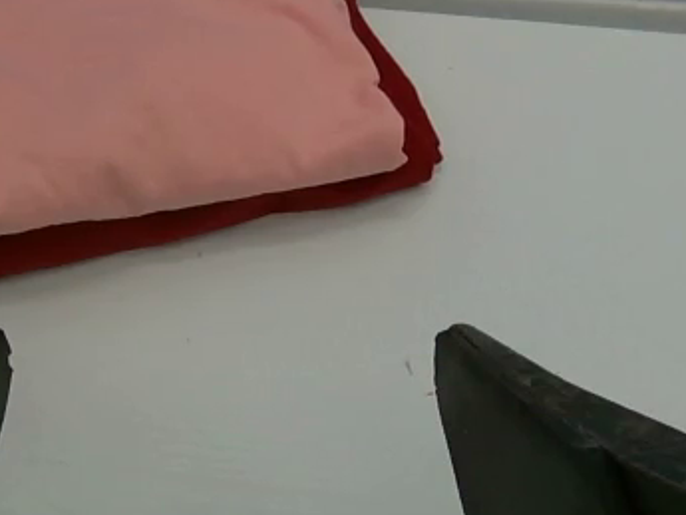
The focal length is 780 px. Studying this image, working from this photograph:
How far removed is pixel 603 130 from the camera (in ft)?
1.382

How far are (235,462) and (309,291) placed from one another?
8.5cm

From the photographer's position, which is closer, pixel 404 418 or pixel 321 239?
pixel 404 418

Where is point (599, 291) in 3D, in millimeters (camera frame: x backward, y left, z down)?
(-357, -111, 15)

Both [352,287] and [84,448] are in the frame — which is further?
[352,287]

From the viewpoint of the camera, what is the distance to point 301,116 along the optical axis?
1.113 ft

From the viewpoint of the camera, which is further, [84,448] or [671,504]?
[84,448]

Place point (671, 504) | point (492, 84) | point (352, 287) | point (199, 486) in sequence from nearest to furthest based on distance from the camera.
point (671, 504)
point (199, 486)
point (352, 287)
point (492, 84)

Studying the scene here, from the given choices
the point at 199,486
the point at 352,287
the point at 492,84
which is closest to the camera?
the point at 199,486

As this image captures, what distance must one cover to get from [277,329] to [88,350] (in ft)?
0.264

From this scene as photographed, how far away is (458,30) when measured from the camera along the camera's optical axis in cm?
46.5

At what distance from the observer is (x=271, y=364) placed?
32.2cm

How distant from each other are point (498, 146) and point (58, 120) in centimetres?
21.9

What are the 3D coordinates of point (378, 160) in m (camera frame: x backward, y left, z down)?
(-0.345, -0.015, -0.043)

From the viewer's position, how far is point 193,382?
0.314m

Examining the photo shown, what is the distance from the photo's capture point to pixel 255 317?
1.100 ft

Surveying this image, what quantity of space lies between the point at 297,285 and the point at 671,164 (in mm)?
203

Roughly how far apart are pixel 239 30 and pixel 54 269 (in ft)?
0.457

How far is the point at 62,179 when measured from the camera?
0.982ft

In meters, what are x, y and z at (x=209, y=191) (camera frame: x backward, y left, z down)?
(-0.326, 0.057, -0.028)

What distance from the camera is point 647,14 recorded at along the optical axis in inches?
19.71

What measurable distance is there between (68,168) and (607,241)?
9.61 inches

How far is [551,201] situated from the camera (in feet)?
1.274
